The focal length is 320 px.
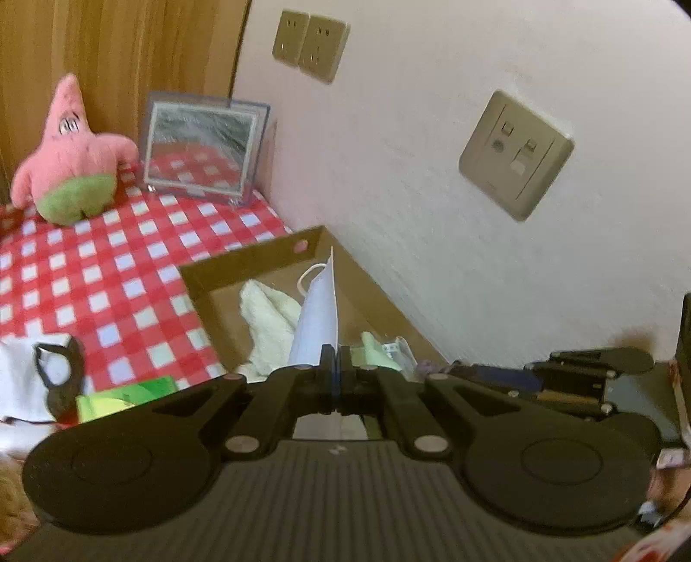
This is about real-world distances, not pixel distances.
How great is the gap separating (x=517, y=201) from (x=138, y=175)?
0.567 m

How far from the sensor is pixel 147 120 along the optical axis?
0.427 meters

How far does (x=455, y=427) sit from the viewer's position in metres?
0.065

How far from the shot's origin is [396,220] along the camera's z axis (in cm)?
37.1

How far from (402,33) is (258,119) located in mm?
271

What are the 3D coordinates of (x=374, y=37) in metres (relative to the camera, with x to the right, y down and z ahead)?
(0.044, -0.279, 0.302)

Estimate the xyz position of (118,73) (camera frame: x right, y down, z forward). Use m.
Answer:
(-0.387, -0.356, 0.387)

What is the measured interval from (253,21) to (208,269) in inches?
19.06

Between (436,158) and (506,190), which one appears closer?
(506,190)

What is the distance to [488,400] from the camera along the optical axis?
7.3 cm

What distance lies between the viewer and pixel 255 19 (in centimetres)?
45.2

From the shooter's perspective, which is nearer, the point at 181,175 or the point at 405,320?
the point at 405,320

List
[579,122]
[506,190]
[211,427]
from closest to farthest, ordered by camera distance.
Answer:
[211,427] < [579,122] < [506,190]

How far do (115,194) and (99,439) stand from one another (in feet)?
1.872

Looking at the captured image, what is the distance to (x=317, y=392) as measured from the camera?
98mm

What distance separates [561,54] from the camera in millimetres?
169

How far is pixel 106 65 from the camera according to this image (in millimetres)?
357

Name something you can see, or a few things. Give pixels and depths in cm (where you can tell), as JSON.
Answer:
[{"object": "small framed mirror", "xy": [201, 151]}, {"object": "cream towel", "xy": [268, 320], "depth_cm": 30.8}]
